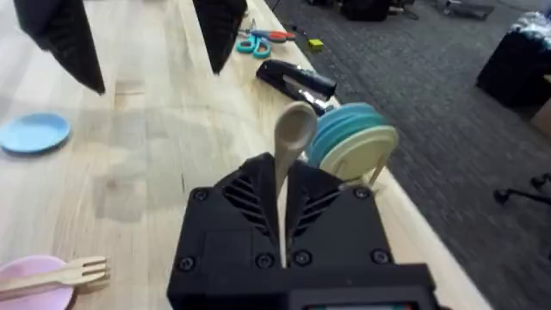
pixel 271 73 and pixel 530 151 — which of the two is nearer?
pixel 271 73

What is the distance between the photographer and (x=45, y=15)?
0.24 m

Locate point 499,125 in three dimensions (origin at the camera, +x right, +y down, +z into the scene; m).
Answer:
(1.591, -0.183, 2.269)

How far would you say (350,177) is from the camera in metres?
0.43

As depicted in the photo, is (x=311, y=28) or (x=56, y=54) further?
(x=311, y=28)

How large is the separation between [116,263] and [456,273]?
0.39 m

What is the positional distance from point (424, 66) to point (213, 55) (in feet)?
9.65

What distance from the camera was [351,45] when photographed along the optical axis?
113.30 inches

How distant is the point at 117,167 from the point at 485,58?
3.81 meters

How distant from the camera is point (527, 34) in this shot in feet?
7.31

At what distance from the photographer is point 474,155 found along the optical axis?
1.93m

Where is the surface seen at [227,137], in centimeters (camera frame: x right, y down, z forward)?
(-8.2, -2.1, 49.9)

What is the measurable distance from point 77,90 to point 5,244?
0.29 metres

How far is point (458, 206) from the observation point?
62.05 inches

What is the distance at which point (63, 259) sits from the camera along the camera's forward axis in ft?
1.02

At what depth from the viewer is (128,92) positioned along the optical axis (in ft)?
1.78

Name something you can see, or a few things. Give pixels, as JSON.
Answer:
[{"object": "wooden spoon", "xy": [293, 133]}]

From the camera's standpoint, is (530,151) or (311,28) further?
(311,28)
